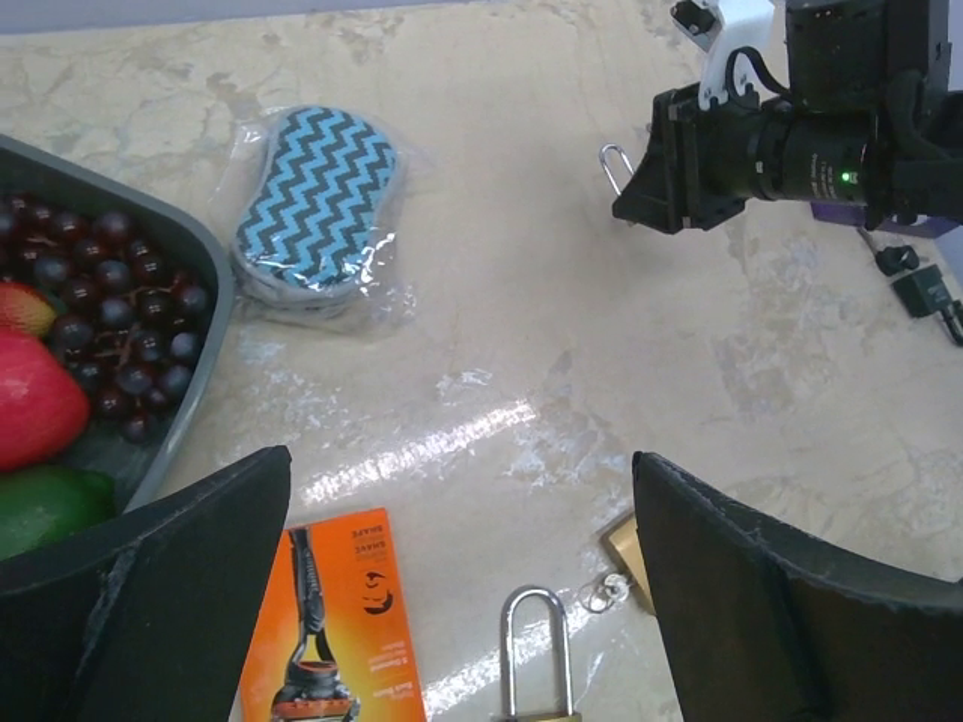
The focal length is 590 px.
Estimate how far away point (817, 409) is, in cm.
55.5
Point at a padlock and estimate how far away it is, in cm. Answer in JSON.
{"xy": [560, 623], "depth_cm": 41.5}
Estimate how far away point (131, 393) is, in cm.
33.8
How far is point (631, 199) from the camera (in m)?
0.474
